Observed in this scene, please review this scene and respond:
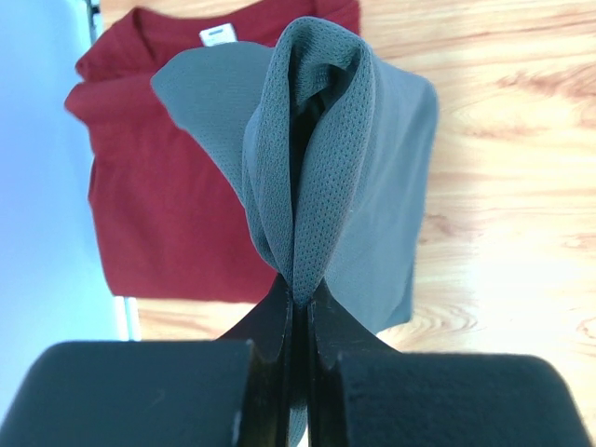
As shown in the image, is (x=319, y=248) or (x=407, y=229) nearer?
(x=319, y=248)

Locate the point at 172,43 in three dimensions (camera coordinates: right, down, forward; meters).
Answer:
(-0.112, -0.155, 0.305)

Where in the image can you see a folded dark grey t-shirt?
(372, 186)

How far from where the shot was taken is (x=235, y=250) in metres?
0.298

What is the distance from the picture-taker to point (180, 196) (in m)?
0.304

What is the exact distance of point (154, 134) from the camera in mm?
304

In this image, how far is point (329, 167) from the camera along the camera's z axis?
110mm

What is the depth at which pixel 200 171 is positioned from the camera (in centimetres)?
29.8

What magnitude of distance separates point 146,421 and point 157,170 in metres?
0.306

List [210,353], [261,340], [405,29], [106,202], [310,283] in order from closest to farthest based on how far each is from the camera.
1. [210,353]
2. [261,340]
3. [310,283]
4. [405,29]
5. [106,202]

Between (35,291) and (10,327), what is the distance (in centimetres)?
3.2

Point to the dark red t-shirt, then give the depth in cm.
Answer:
(168,205), 30.7 cm

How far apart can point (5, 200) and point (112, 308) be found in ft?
0.468

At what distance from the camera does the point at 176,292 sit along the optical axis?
0.320m

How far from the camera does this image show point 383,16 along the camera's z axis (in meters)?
0.288

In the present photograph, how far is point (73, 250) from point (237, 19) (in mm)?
260

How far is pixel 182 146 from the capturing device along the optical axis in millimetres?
299

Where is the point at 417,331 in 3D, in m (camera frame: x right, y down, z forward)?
(0.098, 0.092, 0.314)

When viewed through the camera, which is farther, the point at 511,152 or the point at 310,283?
the point at 511,152
